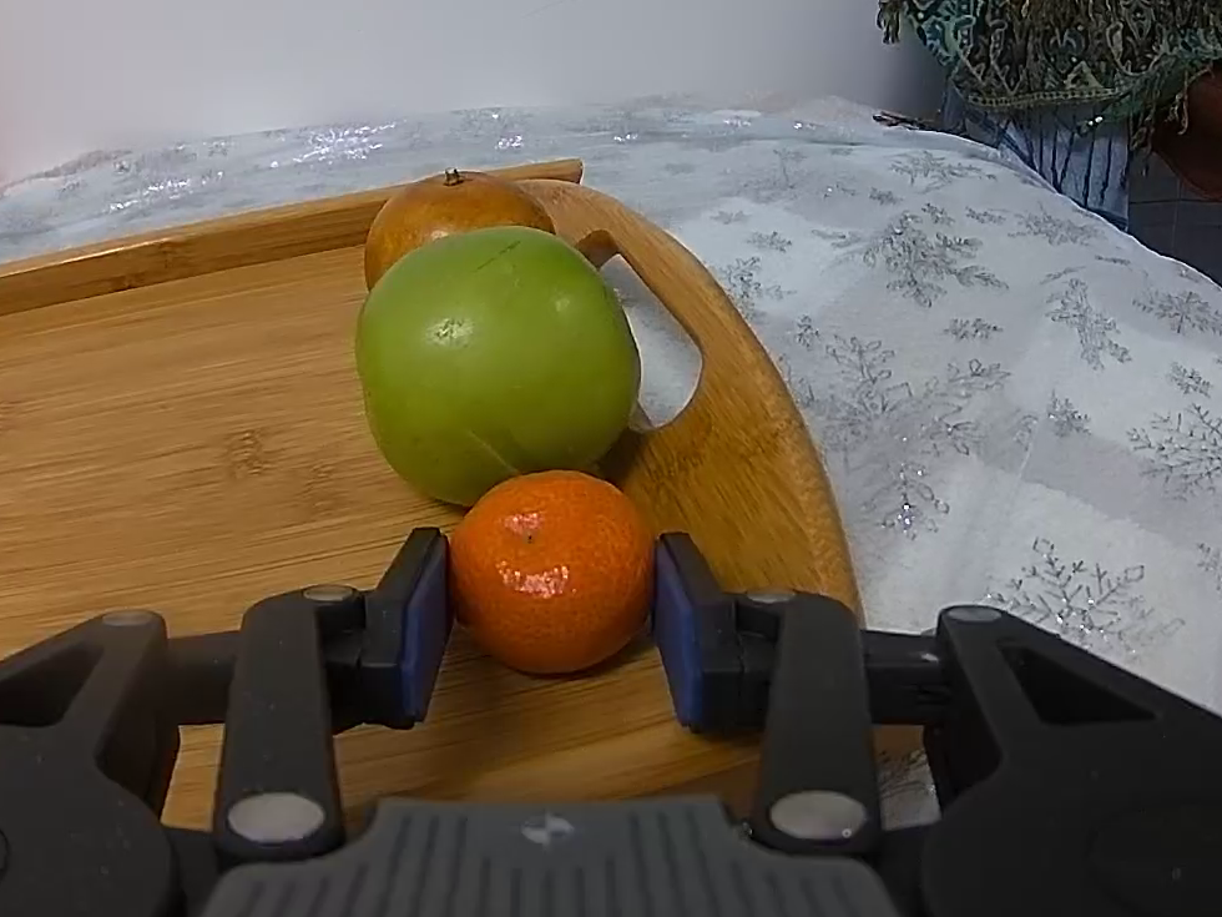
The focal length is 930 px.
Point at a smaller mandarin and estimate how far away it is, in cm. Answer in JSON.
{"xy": [554, 570], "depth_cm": 13.3}
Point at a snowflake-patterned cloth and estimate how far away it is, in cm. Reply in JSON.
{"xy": [1125, 406], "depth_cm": 23.5}
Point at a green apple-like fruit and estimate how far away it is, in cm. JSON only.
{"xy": [495, 362], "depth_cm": 17.4}
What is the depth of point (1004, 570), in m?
0.182
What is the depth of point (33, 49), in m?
0.574
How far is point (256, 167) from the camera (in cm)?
47.6
